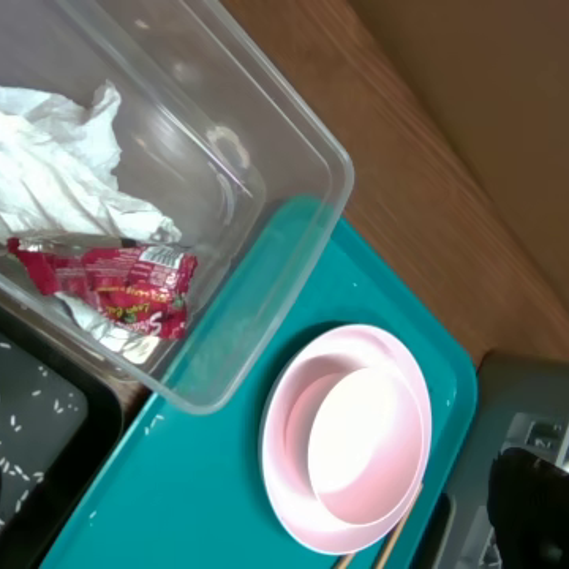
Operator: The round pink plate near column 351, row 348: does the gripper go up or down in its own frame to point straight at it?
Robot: Down
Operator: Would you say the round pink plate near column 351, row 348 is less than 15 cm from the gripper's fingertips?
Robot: No
